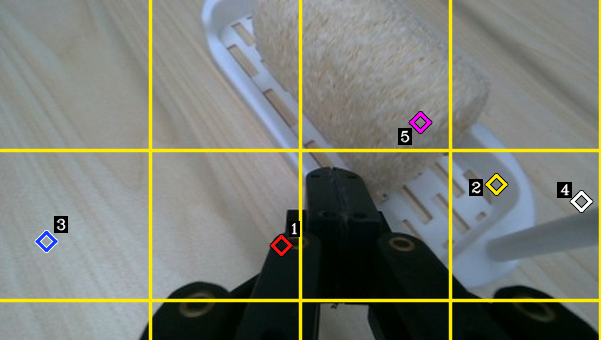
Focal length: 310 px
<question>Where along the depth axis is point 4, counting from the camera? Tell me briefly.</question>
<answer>Around 4.9 inches.</answer>
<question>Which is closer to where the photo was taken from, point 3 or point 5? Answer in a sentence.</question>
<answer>Point 5 is nearer.</answer>
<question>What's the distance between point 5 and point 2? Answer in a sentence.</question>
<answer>I'd say 2.1 inches.</answer>
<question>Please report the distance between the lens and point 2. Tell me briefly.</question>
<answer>4.7 inches or so.</answer>
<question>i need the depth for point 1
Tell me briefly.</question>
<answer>Depth: 2.7 inches.</answer>
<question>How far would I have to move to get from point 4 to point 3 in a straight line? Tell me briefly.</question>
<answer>approx 8.3 inches</answer>
